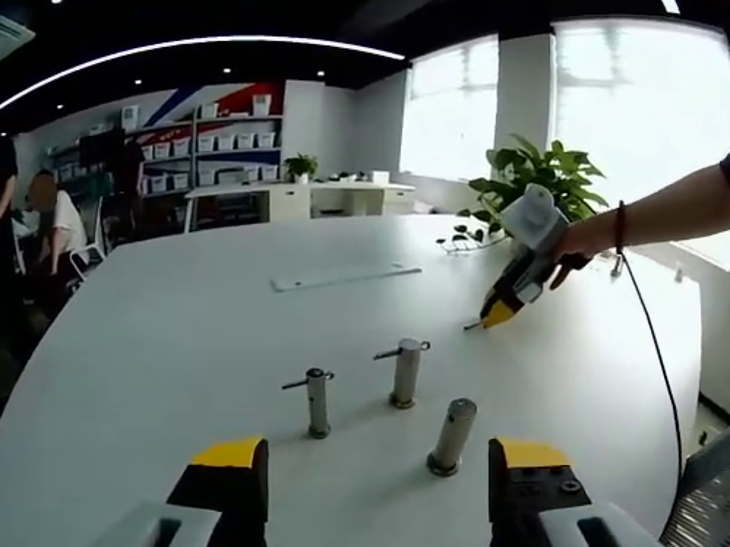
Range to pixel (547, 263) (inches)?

~13.3 in

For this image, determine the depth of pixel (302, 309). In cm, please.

~44.0 cm

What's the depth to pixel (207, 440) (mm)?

~203 mm

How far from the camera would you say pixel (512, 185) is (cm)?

~78.2 cm

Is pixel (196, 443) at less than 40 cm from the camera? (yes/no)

Yes

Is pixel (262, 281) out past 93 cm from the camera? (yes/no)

No

